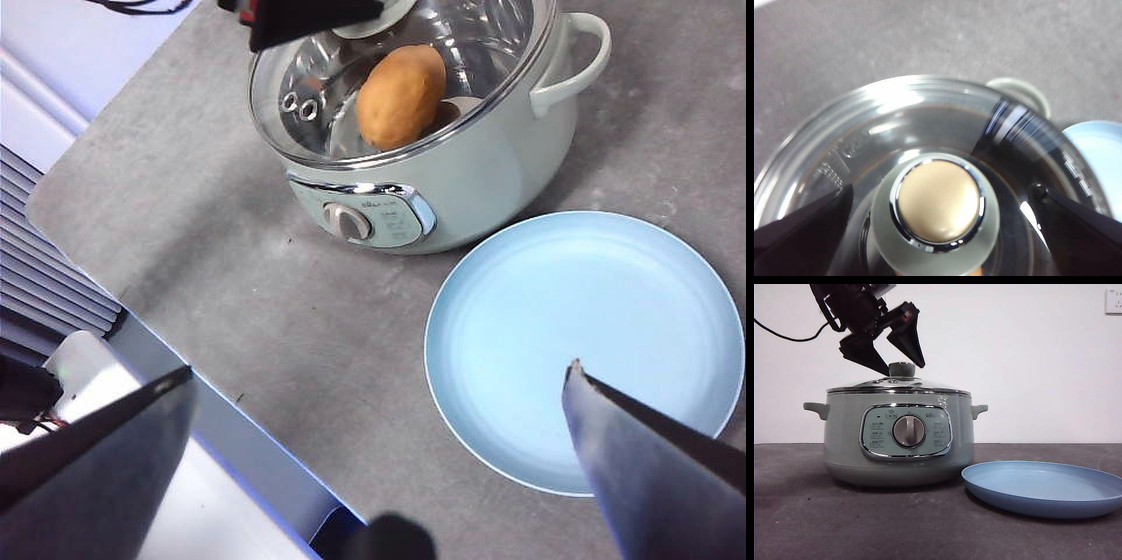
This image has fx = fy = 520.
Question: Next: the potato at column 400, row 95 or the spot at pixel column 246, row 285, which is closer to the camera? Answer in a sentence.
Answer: Of the potato at column 400, row 95 and the spot at pixel column 246, row 285, the lower depth value goes to the potato at column 400, row 95.

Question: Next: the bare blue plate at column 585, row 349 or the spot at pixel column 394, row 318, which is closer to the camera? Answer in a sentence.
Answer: Of the bare blue plate at column 585, row 349 and the spot at pixel column 394, row 318, the lower depth value goes to the bare blue plate at column 585, row 349.

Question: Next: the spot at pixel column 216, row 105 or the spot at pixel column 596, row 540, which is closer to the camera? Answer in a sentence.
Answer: Of the spot at pixel column 216, row 105 and the spot at pixel column 596, row 540, the lower depth value goes to the spot at pixel column 596, row 540.

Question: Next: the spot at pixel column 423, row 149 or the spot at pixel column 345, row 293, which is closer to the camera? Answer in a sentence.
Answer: Of the spot at pixel column 423, row 149 and the spot at pixel column 345, row 293, the lower depth value goes to the spot at pixel column 423, row 149.

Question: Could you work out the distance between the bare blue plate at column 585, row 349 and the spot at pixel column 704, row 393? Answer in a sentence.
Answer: The distance of the bare blue plate at column 585, row 349 from the spot at pixel column 704, row 393 is about 2.9 inches.

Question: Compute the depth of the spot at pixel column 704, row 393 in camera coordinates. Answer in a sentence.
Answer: The distance between the camera and the spot at pixel column 704, row 393 comes out to 12.8 inches.

